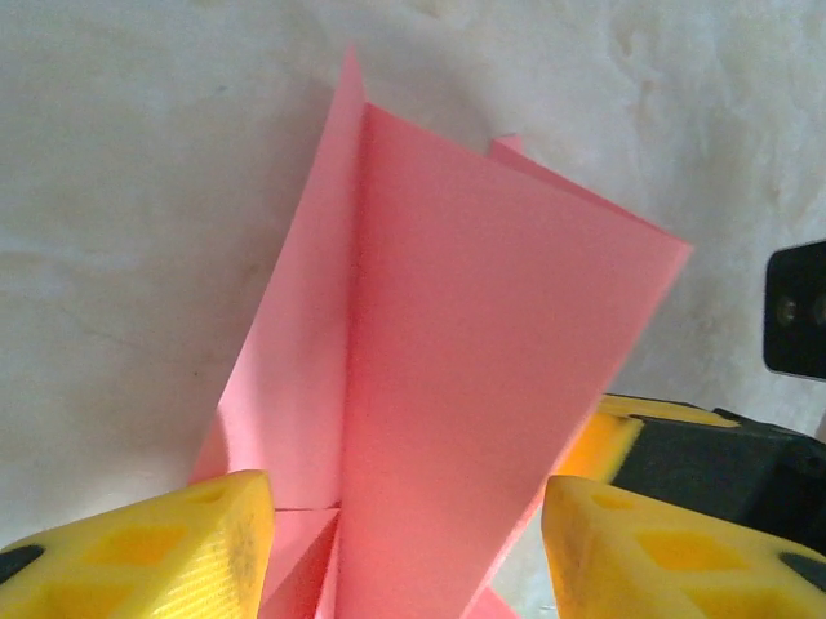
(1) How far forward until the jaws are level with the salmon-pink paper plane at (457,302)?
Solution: 28 mm
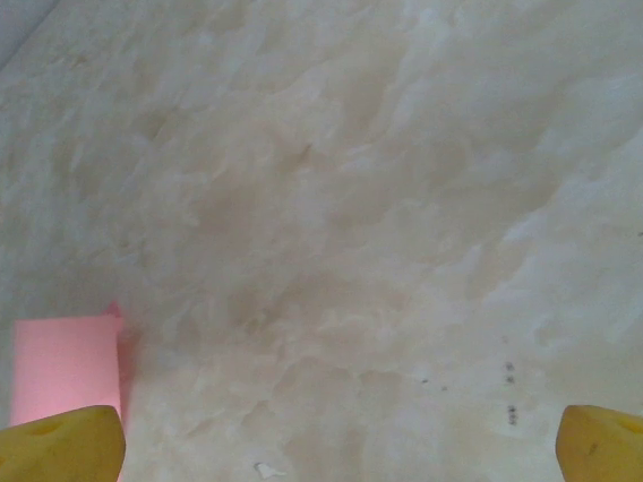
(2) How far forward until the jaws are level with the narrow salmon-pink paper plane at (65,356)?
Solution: 136 mm
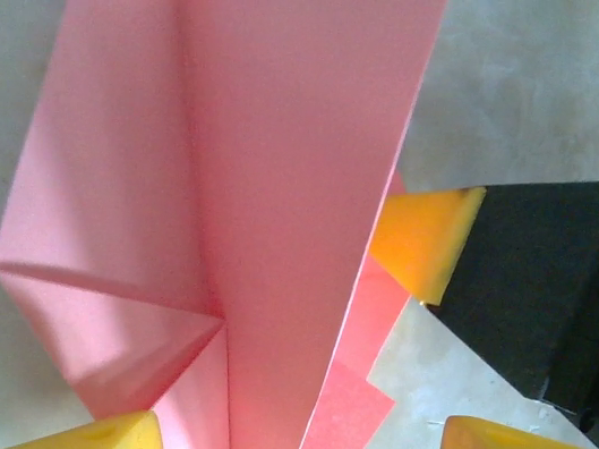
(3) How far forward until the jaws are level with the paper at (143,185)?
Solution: 35 mm
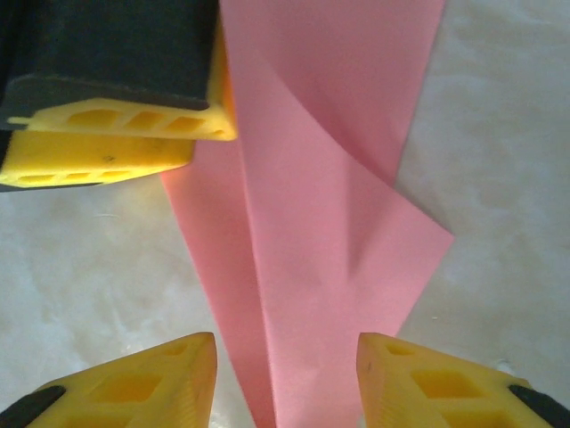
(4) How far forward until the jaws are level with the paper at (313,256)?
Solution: 34 mm
